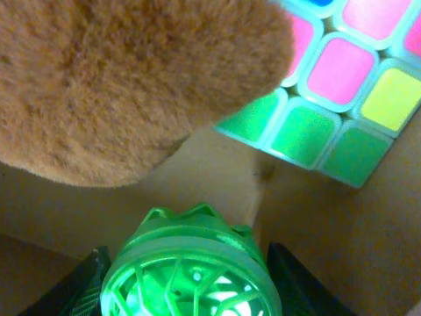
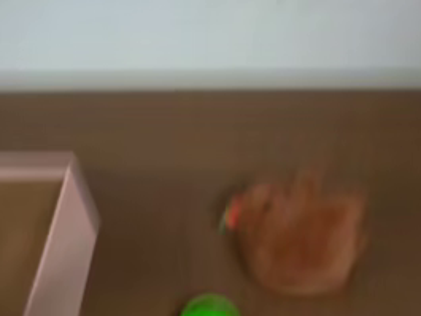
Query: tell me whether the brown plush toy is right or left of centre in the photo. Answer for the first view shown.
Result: Left.
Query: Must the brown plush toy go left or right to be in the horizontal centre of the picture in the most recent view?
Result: Left.
